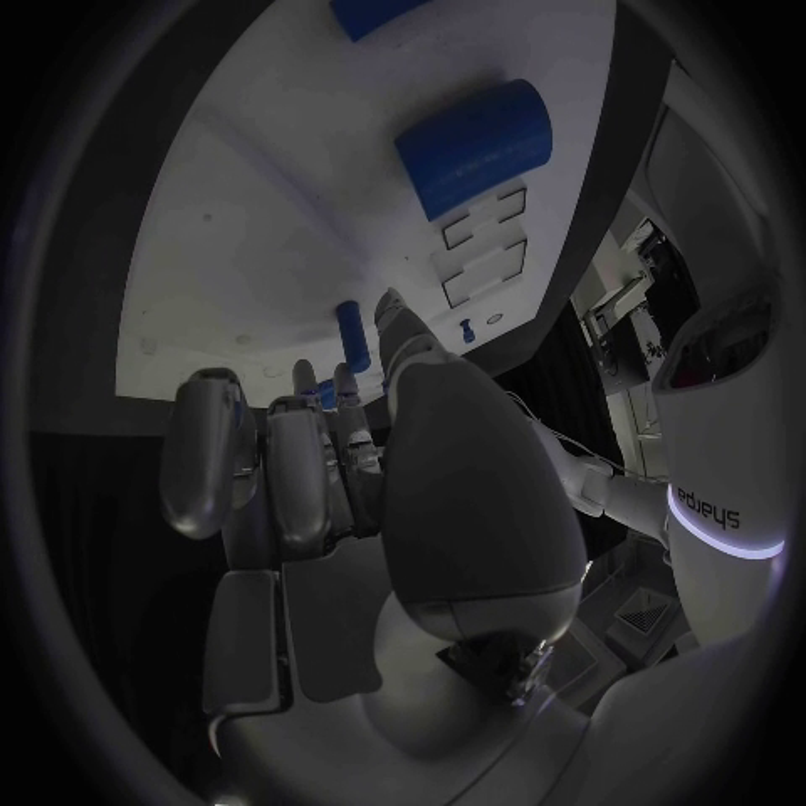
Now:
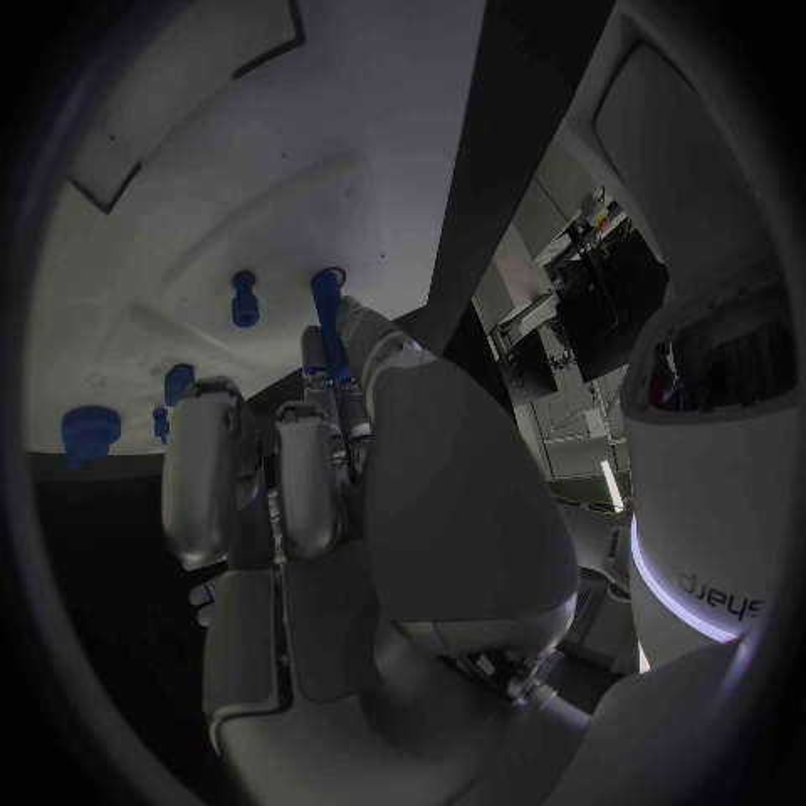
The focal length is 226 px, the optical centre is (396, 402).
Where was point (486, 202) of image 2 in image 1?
[571, 268]
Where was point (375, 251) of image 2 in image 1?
[516, 303]
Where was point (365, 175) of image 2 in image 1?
[519, 281]
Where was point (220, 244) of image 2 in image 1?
[463, 309]
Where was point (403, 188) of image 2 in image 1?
[532, 278]
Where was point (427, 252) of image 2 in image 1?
[539, 296]
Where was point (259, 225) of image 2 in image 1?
[479, 303]
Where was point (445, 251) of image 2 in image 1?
[548, 292]
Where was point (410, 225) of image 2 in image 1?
[533, 289]
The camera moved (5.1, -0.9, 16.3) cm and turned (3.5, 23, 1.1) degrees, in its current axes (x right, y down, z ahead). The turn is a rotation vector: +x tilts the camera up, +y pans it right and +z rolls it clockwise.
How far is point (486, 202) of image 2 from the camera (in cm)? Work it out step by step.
Match in image 1: (571, 268)
Lens distortion: too large to triangulate
Depth ≈ 13.2 cm
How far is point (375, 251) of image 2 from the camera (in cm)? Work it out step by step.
Match in image 1: (516, 303)
Lens distortion: too large to triangulate
Depth ≈ 12.7 cm
